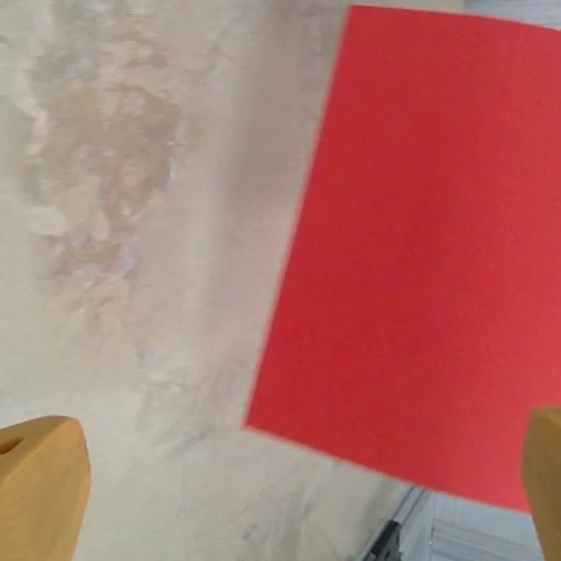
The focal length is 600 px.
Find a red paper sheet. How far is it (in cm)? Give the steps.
Position in the image: (522, 183)
Edge pixels: (445, 490), (560, 33)
Size in pixels = √((560 - 445)² + (490 - 33)²) = 471 px
Physical size ≈ 18.2 cm
Depth = focal length × physical size / size in pixels = 600 × 18.2 / 471 = 23.2 cm
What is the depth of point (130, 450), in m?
0.245
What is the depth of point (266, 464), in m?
0.358
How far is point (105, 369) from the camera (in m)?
0.228
